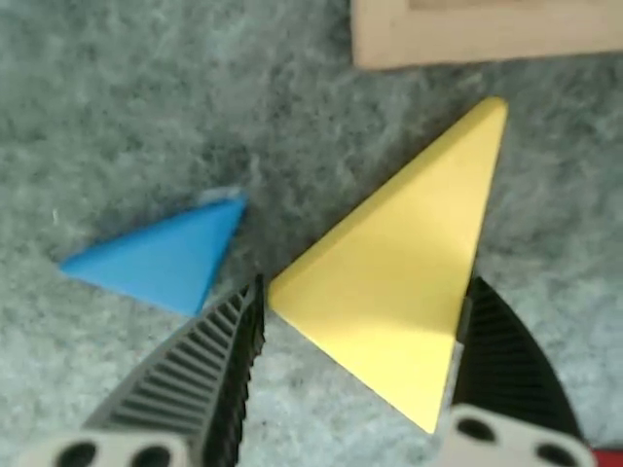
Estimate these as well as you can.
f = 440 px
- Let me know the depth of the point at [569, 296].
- about 12.5 cm
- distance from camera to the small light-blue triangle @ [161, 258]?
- about 10.8 cm
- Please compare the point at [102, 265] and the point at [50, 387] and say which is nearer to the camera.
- the point at [102, 265]
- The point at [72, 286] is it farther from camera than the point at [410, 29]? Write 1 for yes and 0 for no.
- 1
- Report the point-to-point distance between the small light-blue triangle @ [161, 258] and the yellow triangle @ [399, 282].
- about 6.0 cm
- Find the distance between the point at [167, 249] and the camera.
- about 10.7 cm
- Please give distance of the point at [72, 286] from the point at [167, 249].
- about 3.5 cm
